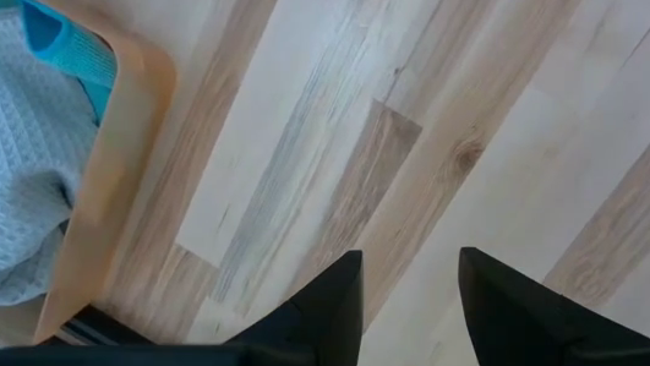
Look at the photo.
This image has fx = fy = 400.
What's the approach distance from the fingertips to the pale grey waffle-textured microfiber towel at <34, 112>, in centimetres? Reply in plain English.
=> In the pointing direction, the distance still to close between the jaws and the pale grey waffle-textured microfiber towel at <34, 112> is 15.9 cm.
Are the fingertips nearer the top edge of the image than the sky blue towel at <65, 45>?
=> No.
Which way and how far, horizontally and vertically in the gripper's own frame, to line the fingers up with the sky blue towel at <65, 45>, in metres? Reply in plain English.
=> The in-plane displacement from the gripper axis to the sky blue towel at <65, 45> amounts to 0.190 m to the left and 0.061 m up.
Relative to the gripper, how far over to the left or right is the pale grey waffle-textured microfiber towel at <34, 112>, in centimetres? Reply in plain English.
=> Lining my fingers up with the pale grey waffle-textured microfiber towel at <34, 112> takes a sideways move of 22.8 cm to the left.
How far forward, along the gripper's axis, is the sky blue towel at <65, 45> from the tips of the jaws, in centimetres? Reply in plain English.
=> In the gripper's forward direction, the gap from the tips to the sky blue towel at <65, 45> measures 14.8 cm.
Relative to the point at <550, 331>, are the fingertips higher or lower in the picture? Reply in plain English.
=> The fingertips are higher in the picture.
